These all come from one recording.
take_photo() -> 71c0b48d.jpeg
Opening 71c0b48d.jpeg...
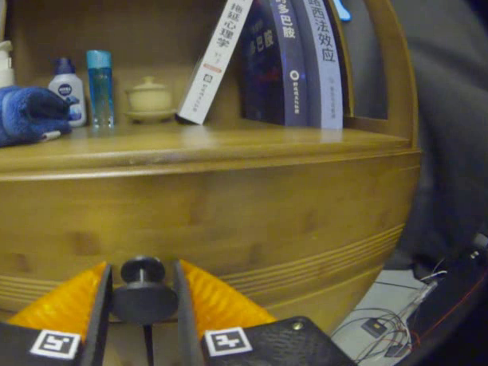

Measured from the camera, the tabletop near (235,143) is 17.6 centimetres away.
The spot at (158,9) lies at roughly 39.1 centimetres from the camera.
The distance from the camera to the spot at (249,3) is 29.7 centimetres.
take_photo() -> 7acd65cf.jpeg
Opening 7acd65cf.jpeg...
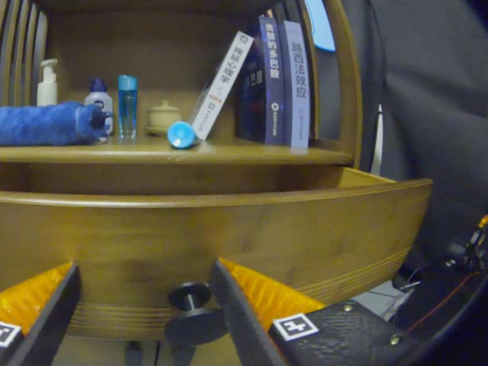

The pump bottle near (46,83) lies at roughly 36.1 centimetres from the camera.
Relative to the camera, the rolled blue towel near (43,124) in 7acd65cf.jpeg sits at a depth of 23.8 centimetres.
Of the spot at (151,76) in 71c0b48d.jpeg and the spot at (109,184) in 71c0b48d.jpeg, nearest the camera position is the spot at (109,184) in 71c0b48d.jpeg.
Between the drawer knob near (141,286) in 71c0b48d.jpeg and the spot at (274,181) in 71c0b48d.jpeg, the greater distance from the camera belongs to the spot at (274,181) in 71c0b48d.jpeg.
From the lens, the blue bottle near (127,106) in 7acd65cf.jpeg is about 46.2 centimetres away.
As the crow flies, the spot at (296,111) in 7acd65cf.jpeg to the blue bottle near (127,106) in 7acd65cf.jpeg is 32.7 centimetres.
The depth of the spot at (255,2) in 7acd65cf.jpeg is 48.1 centimetres.
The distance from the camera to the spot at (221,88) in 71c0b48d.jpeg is 47.9 centimetres.
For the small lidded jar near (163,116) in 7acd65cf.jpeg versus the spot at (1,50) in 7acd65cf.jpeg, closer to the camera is the spot at (1,50) in 7acd65cf.jpeg.
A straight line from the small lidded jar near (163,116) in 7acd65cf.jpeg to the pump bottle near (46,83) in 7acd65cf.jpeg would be 25.2 centimetres long.
